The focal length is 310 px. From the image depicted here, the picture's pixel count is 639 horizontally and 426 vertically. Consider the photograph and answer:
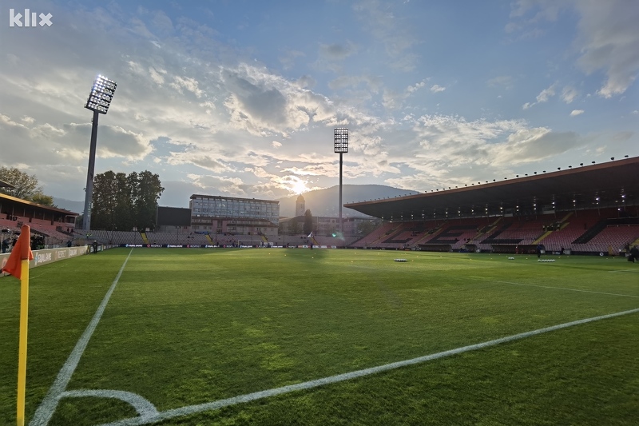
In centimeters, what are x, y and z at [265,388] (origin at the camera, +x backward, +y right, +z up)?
(-335, -59, -190)

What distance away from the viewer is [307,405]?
9.84 feet

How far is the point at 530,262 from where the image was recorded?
83.3 ft

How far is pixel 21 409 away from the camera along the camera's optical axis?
97.1 inches

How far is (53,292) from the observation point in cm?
936

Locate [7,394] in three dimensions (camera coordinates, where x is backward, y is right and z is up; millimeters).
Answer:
(-3199, -3232, -1879)

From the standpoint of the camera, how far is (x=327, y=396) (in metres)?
3.19

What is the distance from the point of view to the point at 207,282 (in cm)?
1220

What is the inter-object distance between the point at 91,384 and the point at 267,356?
6.62ft

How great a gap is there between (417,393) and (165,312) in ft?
19.4

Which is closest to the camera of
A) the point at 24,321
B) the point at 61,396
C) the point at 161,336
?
the point at 24,321

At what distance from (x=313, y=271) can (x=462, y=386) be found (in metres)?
13.8

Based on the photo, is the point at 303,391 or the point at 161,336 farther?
the point at 161,336

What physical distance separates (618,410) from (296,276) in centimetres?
1197

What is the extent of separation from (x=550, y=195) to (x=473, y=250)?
14.0 meters

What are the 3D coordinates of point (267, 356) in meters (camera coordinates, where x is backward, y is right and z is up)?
(-4.30, -0.73, -1.99)

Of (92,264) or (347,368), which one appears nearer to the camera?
(347,368)

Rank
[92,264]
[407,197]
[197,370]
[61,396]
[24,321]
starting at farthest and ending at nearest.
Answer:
[407,197]
[92,264]
[197,370]
[61,396]
[24,321]

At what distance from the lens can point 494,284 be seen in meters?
12.3

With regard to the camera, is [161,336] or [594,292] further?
[594,292]

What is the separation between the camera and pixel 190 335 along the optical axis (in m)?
5.28

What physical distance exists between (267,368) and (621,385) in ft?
13.6

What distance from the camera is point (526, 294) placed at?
9.84 meters
